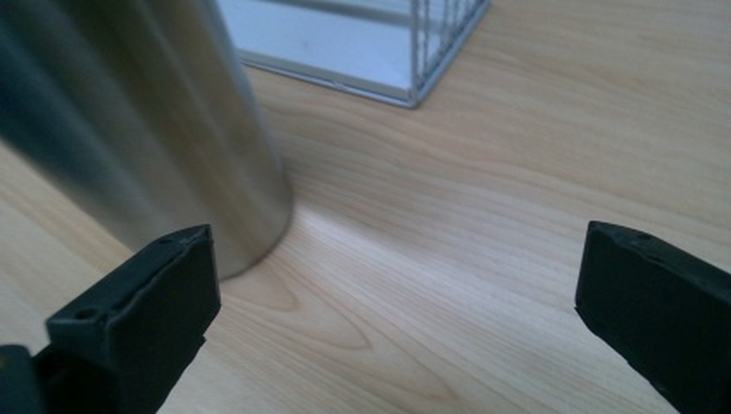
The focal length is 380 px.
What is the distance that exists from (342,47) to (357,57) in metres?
0.020

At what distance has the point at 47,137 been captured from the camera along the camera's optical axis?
119 millimetres

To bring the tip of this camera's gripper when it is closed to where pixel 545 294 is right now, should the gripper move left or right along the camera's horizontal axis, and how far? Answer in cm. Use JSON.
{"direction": "right", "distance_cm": 7.7}

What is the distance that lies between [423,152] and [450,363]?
12.6 cm

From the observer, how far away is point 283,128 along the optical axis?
0.261 metres

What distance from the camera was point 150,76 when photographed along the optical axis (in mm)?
121

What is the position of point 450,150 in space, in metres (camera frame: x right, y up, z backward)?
(0.054, 0.035, -0.235)

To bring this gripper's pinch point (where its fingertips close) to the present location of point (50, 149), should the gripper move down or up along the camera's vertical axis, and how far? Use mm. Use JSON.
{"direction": "up", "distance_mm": 25}

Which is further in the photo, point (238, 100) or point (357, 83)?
point (357, 83)

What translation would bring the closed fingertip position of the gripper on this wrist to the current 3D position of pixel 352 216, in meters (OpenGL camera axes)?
(-0.016, 0.001, -0.101)

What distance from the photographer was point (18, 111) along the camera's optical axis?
111 millimetres

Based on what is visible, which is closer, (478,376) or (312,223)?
(478,376)

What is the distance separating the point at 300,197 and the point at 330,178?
0.071 feet

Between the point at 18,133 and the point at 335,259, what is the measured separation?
13.4 centimetres

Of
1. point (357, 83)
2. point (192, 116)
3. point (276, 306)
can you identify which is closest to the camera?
point (192, 116)

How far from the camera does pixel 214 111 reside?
0.146m

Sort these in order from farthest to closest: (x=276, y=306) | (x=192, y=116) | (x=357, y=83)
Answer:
(x=357, y=83) > (x=276, y=306) > (x=192, y=116)

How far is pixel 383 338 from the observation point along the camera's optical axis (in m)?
0.172

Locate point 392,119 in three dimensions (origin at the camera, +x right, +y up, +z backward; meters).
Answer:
(0.019, 0.059, -0.257)

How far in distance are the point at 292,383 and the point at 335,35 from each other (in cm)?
25.2

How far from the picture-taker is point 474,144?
0.236 metres

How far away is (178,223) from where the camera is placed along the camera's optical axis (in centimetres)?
16.0

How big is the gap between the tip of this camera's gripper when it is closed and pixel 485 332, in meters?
0.089

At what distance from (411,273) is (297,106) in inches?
6.08

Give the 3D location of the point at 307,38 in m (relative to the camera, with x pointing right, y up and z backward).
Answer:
(-0.046, 0.134, -0.299)

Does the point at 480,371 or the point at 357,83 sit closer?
the point at 480,371

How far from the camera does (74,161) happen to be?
12.8cm
